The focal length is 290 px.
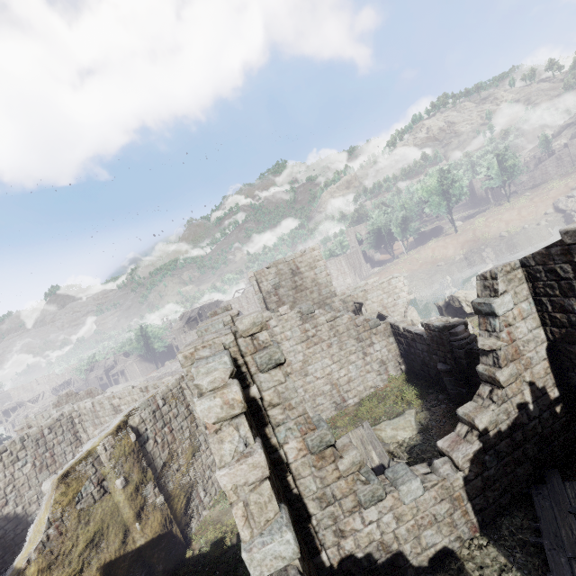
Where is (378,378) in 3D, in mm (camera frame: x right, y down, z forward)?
(5501, 5501, 17516)

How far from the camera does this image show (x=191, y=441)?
1453 centimetres

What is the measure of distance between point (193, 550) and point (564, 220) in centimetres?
5807

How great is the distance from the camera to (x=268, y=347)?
23.3 ft

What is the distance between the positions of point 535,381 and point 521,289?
9.10ft

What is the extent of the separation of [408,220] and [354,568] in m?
57.8

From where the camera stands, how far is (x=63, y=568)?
8.69m

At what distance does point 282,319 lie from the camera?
54.1ft

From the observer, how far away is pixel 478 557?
750cm

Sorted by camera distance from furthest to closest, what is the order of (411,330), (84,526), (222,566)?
(411,330), (222,566), (84,526)

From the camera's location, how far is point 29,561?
8.12 m

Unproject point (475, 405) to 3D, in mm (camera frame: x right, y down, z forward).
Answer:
(5645, 3533, 8664)

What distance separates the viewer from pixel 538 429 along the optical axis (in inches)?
336

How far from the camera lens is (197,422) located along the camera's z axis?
15.3 meters

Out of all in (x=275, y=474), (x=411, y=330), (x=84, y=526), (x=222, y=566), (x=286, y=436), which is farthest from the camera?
(x=411, y=330)

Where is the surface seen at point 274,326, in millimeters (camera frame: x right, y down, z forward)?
(-743, 2177, 16391)

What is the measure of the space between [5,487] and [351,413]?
18.6 m

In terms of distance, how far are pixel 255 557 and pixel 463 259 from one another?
5225 centimetres

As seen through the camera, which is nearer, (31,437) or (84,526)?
(84,526)

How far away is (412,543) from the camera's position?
24.9 feet

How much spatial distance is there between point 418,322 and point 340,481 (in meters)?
22.1

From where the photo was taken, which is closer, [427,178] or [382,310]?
[382,310]

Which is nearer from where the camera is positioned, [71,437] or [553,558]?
[553,558]
